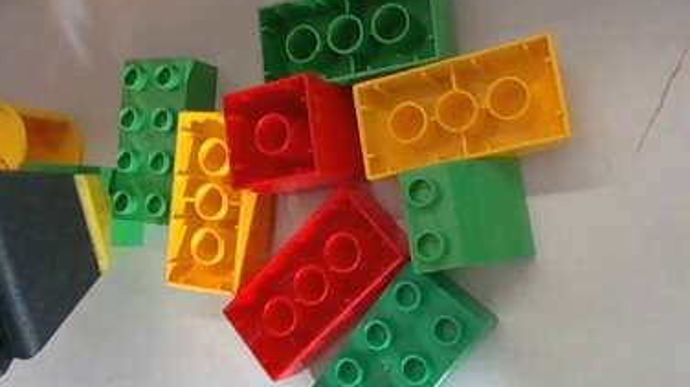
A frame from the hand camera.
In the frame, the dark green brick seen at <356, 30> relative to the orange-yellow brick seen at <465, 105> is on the left.
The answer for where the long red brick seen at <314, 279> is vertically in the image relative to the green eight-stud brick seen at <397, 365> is up.
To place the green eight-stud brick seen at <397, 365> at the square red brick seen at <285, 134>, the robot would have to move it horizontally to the left in the image.
